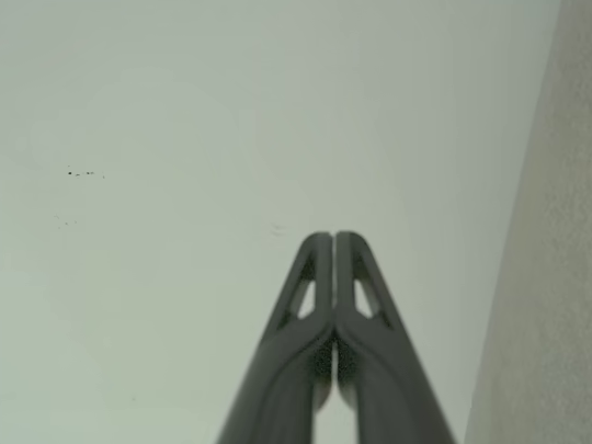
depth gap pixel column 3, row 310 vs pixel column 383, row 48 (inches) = 7.3
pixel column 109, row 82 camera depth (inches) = 23.6
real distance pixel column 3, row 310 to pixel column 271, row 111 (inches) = 18.7
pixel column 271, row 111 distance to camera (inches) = 24.3
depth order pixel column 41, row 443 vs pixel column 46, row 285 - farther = pixel column 41, row 443
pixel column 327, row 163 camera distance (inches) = 25.0
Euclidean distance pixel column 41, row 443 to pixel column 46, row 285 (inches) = 13.3
